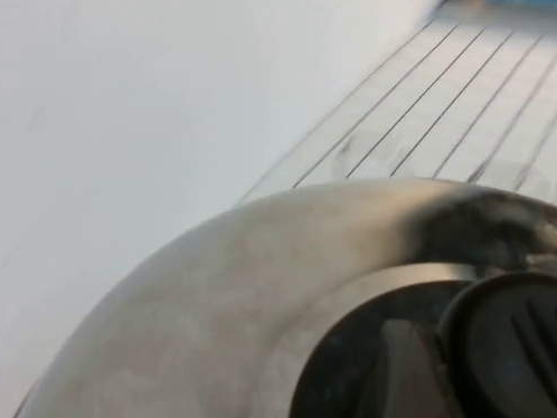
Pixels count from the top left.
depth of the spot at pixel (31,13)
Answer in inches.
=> 15.7 in
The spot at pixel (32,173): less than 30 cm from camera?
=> no
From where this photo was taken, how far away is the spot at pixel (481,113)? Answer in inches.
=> 33.6 in
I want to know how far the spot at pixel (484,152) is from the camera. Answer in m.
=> 0.780 m
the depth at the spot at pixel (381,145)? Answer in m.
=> 0.809 m
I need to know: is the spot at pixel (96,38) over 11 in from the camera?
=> yes
